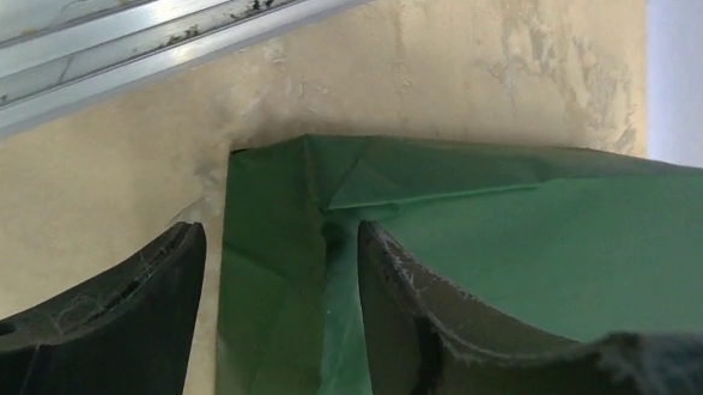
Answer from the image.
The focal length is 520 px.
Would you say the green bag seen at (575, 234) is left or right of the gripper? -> Hmm, right.
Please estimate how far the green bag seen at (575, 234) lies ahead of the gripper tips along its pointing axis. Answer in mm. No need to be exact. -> About 29 mm, forward only.
